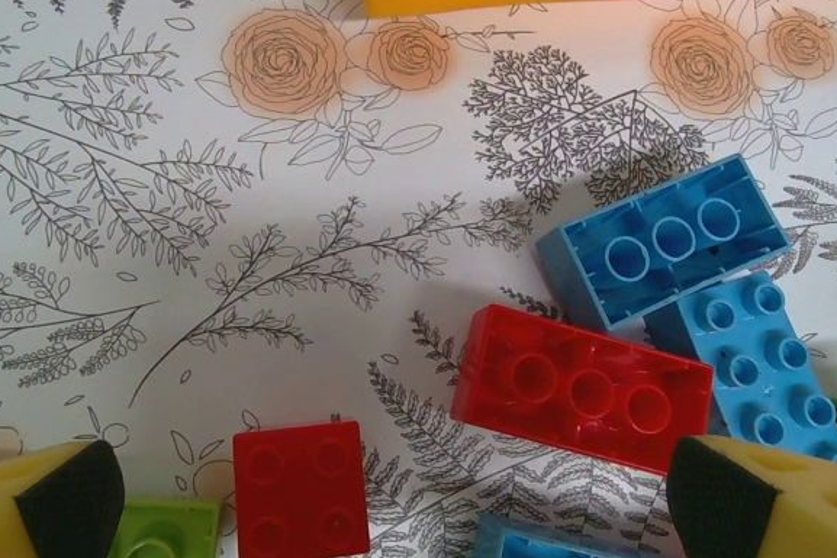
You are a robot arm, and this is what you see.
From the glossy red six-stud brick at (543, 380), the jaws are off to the left as seen in the photo.
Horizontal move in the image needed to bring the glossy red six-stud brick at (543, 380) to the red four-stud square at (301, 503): left.
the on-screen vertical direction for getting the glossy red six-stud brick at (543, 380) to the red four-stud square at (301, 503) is down
